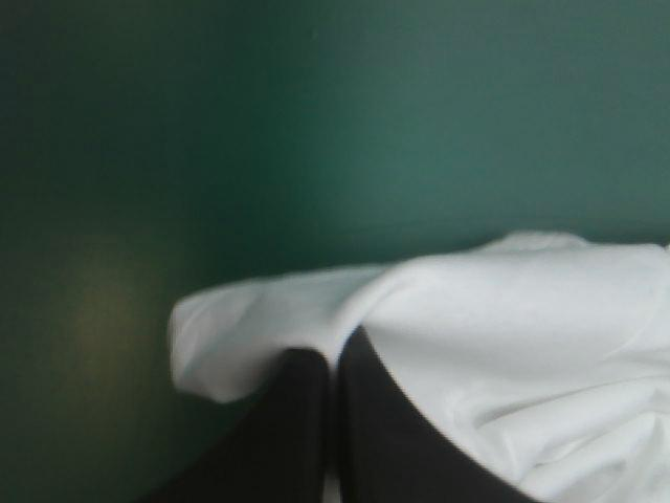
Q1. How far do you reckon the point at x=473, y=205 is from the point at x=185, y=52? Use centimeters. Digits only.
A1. 17.2

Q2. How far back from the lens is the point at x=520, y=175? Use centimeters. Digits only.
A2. 27.9

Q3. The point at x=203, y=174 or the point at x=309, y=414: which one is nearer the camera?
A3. point at x=309, y=414

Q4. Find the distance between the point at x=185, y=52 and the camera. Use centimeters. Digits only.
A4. 27.4

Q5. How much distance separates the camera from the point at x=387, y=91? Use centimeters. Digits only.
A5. 27.7

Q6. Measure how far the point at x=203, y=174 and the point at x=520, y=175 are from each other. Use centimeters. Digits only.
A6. 16.9

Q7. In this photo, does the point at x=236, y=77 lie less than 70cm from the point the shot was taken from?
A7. Yep.

